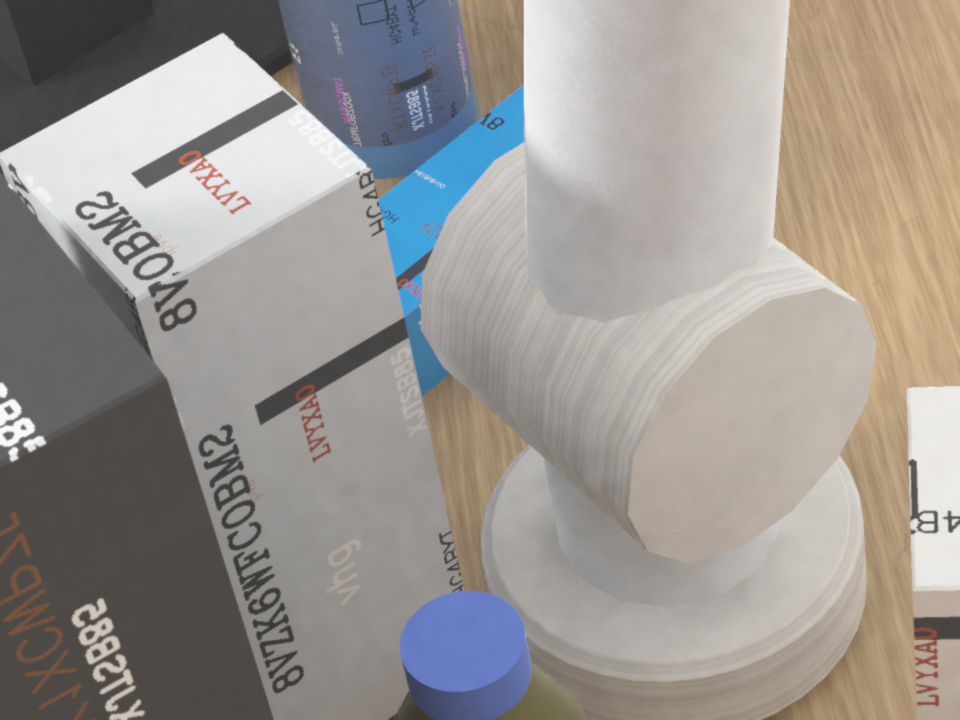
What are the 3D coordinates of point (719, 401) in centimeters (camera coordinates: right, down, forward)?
(6.1, 1.1, 73.1)

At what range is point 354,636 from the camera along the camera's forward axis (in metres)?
0.801

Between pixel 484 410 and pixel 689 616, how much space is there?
0.455 ft

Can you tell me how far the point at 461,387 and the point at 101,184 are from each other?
0.786ft

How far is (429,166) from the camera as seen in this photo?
37.18 inches

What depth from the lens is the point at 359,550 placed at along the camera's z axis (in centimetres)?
78.1

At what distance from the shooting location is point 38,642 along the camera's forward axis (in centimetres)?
53.6

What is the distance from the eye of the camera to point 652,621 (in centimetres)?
80.5

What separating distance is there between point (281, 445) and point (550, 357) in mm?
73

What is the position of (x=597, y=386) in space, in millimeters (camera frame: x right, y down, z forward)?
(30, 7, 731)

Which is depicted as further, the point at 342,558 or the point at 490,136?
the point at 490,136

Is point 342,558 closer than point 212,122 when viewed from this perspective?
No

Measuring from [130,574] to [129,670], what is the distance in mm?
25

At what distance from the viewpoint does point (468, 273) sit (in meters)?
0.765

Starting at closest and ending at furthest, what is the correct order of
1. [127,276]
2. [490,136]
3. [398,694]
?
[127,276] → [398,694] → [490,136]

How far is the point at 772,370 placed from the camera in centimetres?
73.8

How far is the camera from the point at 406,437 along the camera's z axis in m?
0.766

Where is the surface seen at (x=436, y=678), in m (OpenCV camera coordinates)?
(-0.010, 0.074, 0.668)

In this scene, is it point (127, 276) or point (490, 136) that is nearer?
point (127, 276)

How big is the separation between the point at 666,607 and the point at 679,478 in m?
0.080

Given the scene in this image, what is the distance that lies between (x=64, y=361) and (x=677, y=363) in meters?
0.233

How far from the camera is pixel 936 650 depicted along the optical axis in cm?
65.9

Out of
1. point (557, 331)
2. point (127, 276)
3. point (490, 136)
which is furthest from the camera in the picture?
point (490, 136)
